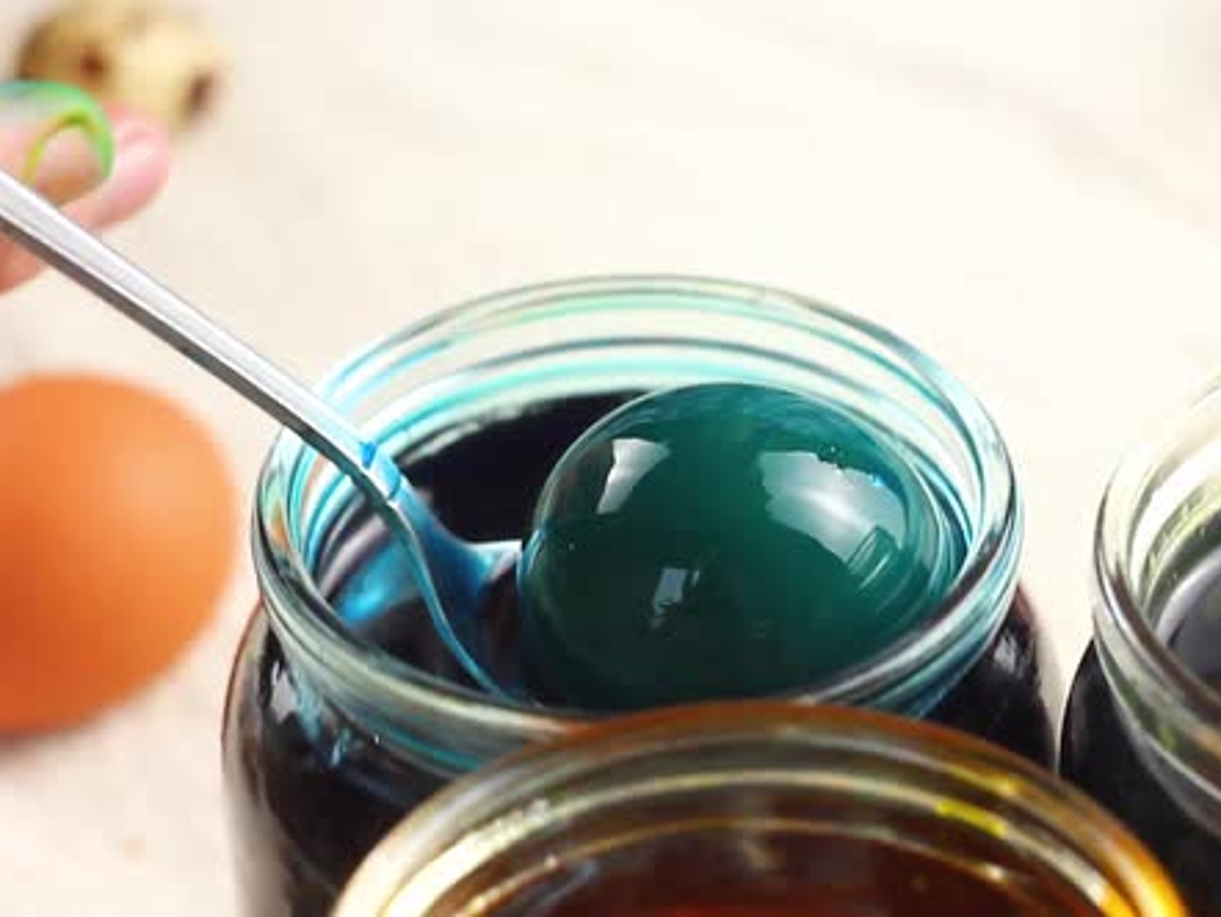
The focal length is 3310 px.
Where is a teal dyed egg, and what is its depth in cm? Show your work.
Location: (725, 551)
Edge pixels: (520, 589), (940, 506)
Span in pixels = √((940 - 520)² + (589 - 506)²) = 428 px
Physical span ≈ 4.8 cm
Depth = focal length × physical span / span in pixels = 3310 × 4.8 / 428 = 37.1 cm
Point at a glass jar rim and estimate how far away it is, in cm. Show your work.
Location: (562, 722)
Edge pixels: (258, 551), (1009, 462)
Span in pixels = √((1009 - 258)² + (551 - 462)²) = 756 px
Physical span ≈ 8.4 cm
Depth = focal length × physical span / span in pixels = 3310 × 8.4 / 756 = 36.8 cm
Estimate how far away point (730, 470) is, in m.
0.374
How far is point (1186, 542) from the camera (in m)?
0.380
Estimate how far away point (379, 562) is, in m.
0.408
